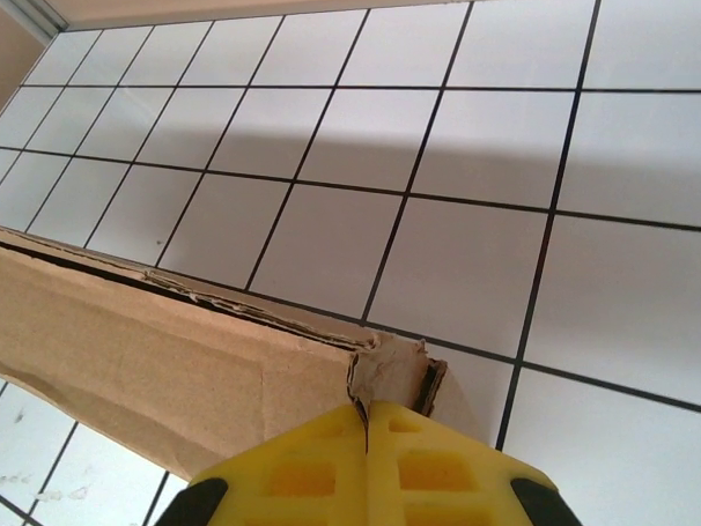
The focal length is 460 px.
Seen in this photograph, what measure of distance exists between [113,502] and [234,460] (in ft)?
1.022

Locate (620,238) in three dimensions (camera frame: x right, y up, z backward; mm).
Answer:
(160, 14, -267)

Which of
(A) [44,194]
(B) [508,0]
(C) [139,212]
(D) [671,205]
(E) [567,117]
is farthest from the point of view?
(A) [44,194]

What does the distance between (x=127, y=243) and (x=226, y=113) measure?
15.4 cm

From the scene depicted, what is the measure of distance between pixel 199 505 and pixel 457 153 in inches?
12.27

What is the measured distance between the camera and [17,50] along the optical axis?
26.55 inches

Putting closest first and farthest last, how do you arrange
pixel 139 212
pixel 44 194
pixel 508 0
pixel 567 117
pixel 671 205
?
1. pixel 671 205
2. pixel 567 117
3. pixel 508 0
4. pixel 139 212
5. pixel 44 194

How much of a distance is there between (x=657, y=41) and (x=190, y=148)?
394 mm

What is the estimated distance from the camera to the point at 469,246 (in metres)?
0.298

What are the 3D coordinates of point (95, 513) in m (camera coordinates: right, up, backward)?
(-0.174, -0.172, -0.312)

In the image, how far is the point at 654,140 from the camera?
28.4cm

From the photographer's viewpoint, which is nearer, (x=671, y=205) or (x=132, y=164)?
(x=671, y=205)

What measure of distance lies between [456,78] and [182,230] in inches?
10.35

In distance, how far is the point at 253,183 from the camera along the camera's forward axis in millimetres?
392

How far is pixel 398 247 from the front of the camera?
0.317 m

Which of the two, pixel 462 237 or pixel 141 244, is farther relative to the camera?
pixel 141 244

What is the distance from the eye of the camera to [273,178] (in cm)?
38.6

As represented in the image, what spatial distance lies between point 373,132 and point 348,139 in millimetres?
21

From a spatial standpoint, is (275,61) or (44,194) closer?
(275,61)

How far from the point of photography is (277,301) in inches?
13.14

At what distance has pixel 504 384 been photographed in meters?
0.256

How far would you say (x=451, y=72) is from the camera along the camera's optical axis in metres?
0.366

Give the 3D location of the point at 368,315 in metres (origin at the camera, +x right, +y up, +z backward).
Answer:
(0.012, -0.034, -0.304)
